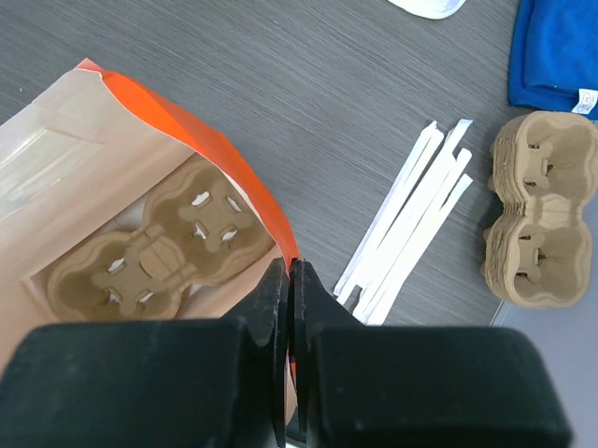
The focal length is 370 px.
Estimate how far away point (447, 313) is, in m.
0.458
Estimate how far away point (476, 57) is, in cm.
44.9
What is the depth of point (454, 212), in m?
0.453
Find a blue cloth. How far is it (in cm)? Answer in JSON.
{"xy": [555, 47], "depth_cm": 43.4}
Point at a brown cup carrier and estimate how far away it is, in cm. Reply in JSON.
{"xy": [538, 245], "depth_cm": 43.6}
